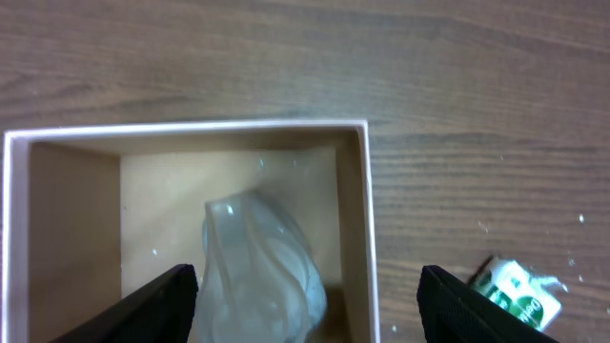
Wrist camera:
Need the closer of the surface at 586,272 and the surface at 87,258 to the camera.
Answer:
surface at 87,258
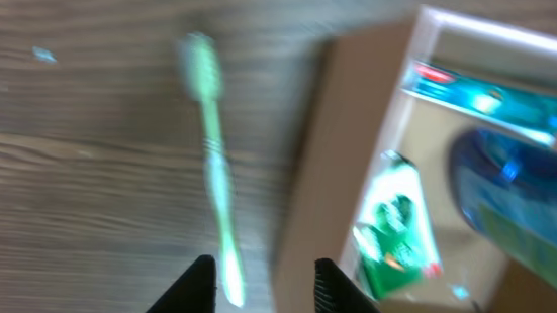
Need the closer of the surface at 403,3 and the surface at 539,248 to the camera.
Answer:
surface at 539,248
